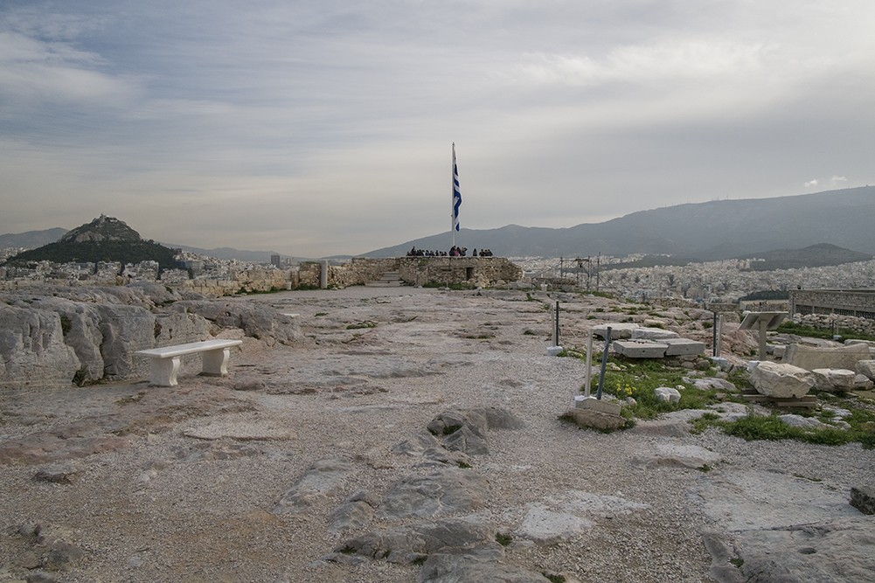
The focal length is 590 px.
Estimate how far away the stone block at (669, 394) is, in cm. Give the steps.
Opposite edges: (654, 394), (681, 397)
Real span ≈ 36.9 cm
Span in the image = sqrt((681 - 654)^2 + (397 - 394)^2) = 27 px
Depth = focal length * real span / span in the image = 590 * 36.9 / 27 = 806.3 cm
